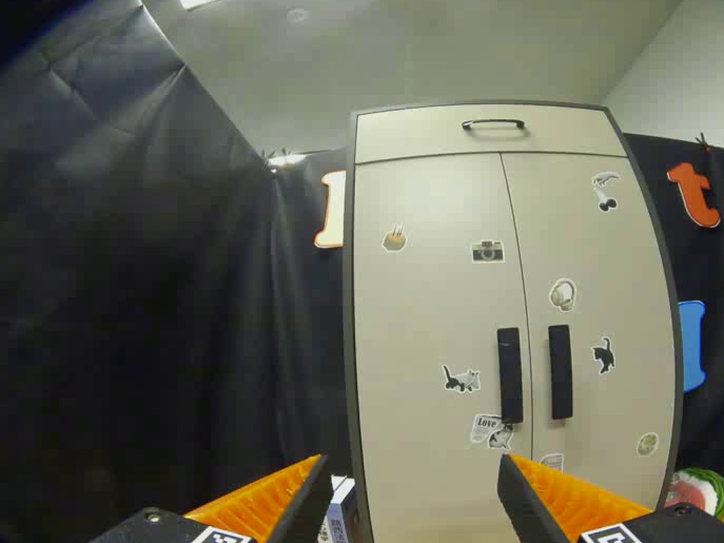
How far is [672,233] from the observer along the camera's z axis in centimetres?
67.2

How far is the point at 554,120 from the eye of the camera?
0.520m

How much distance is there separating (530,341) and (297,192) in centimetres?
99.4

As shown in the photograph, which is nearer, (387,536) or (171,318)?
(387,536)

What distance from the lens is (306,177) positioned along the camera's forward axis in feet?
3.909

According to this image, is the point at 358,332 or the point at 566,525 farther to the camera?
the point at 358,332

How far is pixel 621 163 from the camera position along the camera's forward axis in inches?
17.89

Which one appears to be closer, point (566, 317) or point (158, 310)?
point (566, 317)

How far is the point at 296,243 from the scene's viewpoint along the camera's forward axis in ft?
3.627

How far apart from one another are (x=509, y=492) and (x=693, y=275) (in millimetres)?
1026

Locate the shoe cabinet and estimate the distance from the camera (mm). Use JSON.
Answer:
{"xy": [512, 336], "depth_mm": 396}

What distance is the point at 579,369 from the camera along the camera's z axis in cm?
37.9

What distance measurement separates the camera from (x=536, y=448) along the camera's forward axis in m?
0.360

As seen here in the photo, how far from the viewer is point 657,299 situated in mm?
369

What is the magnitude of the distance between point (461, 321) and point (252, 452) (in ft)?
2.372

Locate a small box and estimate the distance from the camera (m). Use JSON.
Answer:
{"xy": [340, 528], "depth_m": 0.450}

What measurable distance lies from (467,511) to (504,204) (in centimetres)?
54.7

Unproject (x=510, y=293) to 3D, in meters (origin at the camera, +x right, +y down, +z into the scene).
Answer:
(0.208, 0.032, 0.441)

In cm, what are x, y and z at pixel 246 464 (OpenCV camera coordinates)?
(-33.2, 55.8, 71.9)
